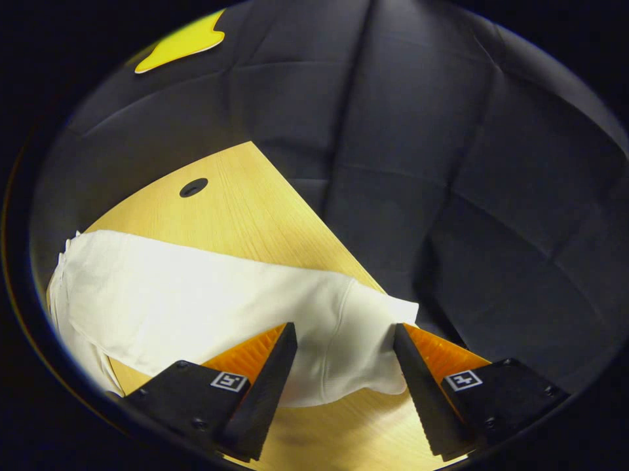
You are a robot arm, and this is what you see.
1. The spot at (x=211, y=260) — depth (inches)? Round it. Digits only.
8
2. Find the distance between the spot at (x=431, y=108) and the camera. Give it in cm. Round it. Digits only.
34
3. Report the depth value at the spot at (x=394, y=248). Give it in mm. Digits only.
699
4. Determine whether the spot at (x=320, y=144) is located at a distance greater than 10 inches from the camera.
Yes.
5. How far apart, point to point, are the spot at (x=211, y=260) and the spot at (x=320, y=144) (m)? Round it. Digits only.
0.46
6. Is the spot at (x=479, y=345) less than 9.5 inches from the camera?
No.
